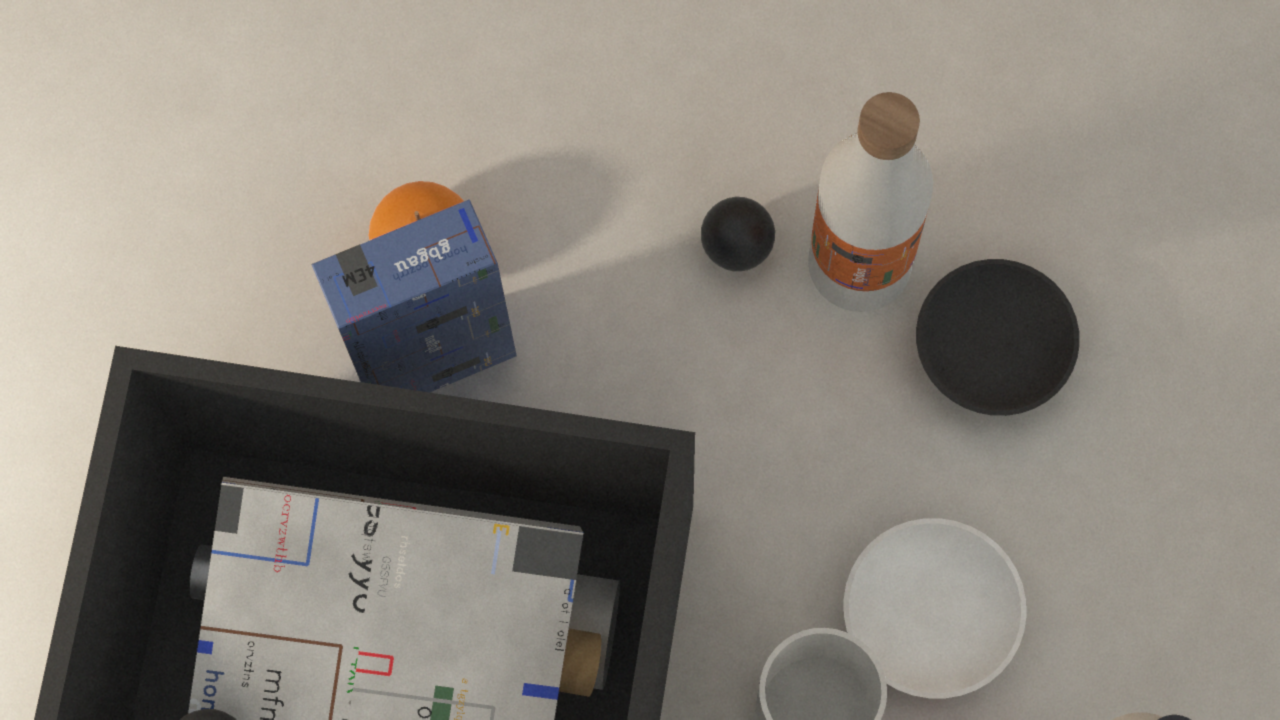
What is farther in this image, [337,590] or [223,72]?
[223,72]

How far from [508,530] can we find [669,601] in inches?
3.64

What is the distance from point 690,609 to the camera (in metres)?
1.539

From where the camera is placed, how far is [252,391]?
1.410 meters

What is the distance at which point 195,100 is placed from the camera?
162.6 cm

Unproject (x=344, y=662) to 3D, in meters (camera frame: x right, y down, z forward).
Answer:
(-0.151, 0.154, 1.405)

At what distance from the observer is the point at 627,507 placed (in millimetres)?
1533

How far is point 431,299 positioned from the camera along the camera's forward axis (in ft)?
4.664

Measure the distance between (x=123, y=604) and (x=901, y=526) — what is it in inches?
16.77

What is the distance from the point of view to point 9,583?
5.081ft

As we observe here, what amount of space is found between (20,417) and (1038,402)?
579mm

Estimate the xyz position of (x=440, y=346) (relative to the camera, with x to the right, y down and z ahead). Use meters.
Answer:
(-0.109, -0.007, 1.502)

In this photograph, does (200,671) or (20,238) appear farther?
(20,238)

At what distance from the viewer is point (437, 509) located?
141.2 centimetres

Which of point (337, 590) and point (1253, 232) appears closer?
point (337, 590)

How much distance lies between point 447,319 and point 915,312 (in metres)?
0.288

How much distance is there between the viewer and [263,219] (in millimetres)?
1605
